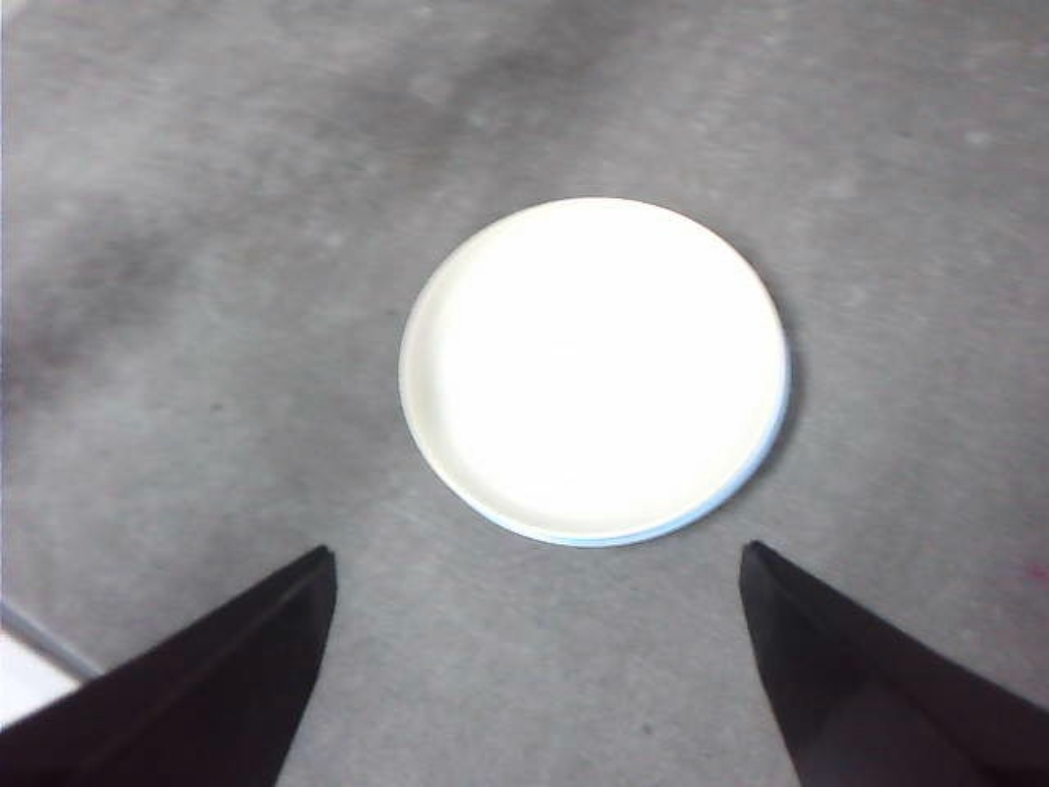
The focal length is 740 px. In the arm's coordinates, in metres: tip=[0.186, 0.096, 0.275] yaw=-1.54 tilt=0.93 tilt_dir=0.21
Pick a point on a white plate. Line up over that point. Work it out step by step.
White plate: at (594, 369)
Spot straight below the gripper: (661, 739)
Offset right in the picture ≈ -0.022 m
Offset up in the picture ≈ 0.191 m
Picture right, in the arm's axes = (cos(yaw), sin(yaw)) = (cos(-1.54), sin(-1.54)) = (0.031, -1.000)
Picture up, in the arm's axes = (-sin(yaw), cos(yaw)) = (1.000, 0.031)
Move = offset right × picture right + offset up × picture up = -0.022 × (0.031, -1.000) + 0.191 × (1.000, 0.031) = (0.190, 0.028) m
New position = tip + move = (0.186, 0.096) + (0.190, 0.028) = (0.376, 0.124) m
Length of the move = √(0.190² + 0.028²) = 0.192 m
Lined up before moving (within 0.02 m)? 0.192 ≥ 0.02, so no
